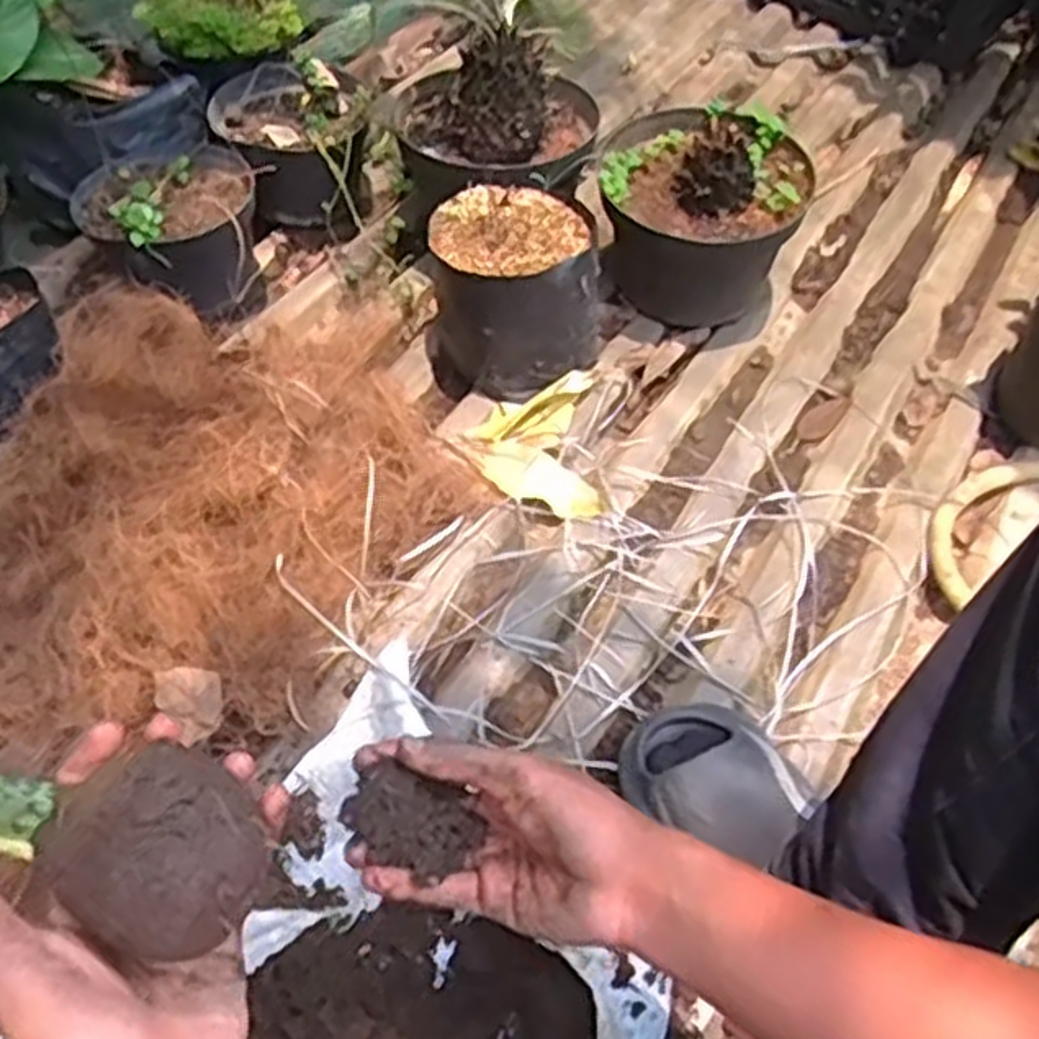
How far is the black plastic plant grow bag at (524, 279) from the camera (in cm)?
100.1
